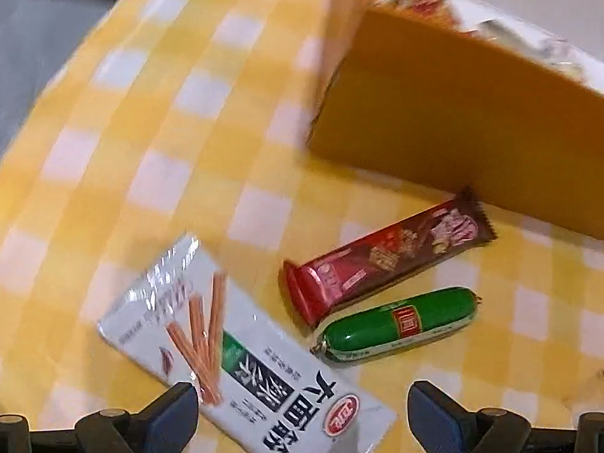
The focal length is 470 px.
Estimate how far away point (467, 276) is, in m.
0.262
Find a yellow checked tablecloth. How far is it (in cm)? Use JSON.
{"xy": [173, 108], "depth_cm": 25.1}
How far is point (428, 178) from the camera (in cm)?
26.4
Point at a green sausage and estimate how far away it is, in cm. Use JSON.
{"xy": [396, 327], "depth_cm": 22.1}
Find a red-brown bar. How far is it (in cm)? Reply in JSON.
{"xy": [382, 253], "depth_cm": 23.8}
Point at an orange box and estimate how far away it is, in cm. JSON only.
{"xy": [521, 147], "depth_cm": 21.8}
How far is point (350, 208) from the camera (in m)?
0.258
